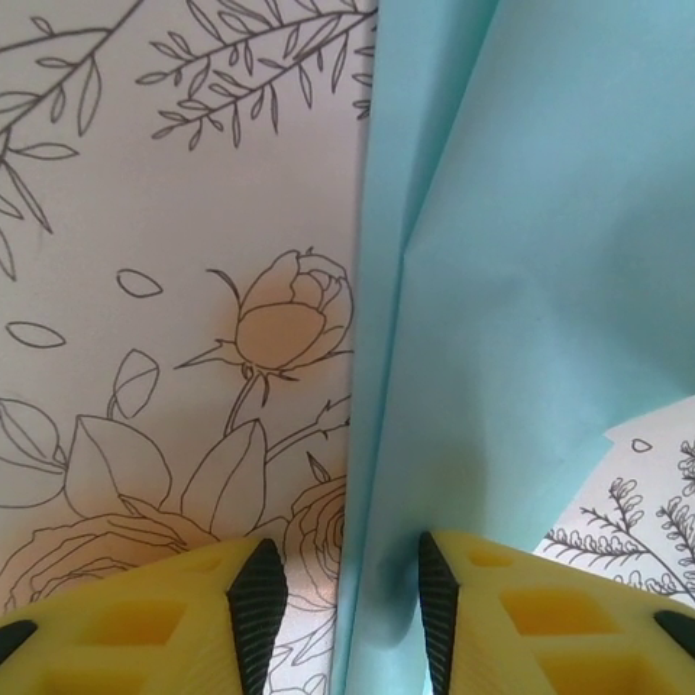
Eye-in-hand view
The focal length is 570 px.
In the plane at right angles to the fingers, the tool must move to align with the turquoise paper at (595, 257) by 40 mm to the right and 46 mm up.
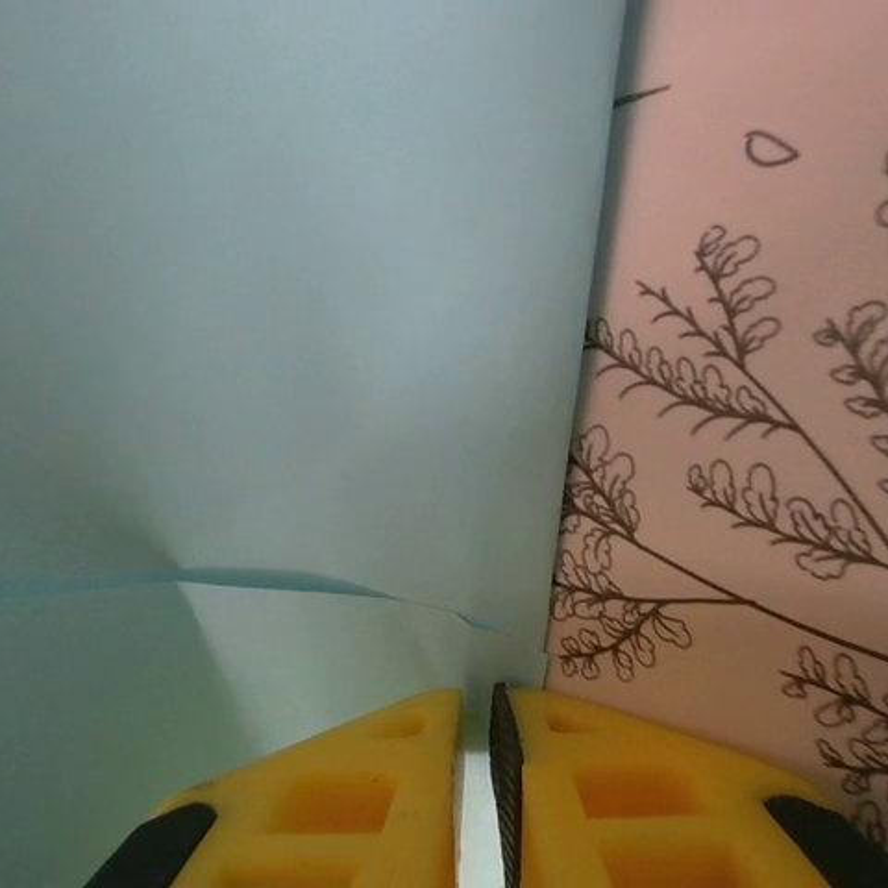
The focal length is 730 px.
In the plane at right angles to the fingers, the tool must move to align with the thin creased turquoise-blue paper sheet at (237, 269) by 28 mm to the left and 55 mm up.
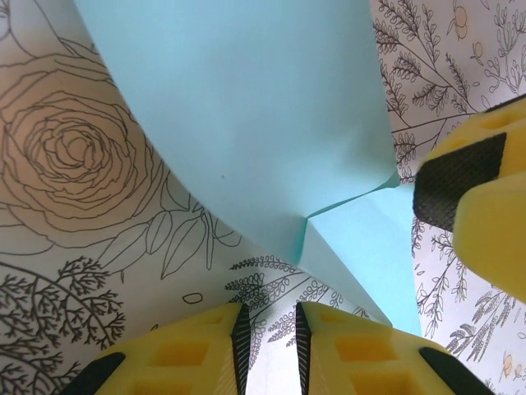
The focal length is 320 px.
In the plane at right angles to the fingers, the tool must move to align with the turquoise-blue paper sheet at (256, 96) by 4 mm to the left and 58 mm up.
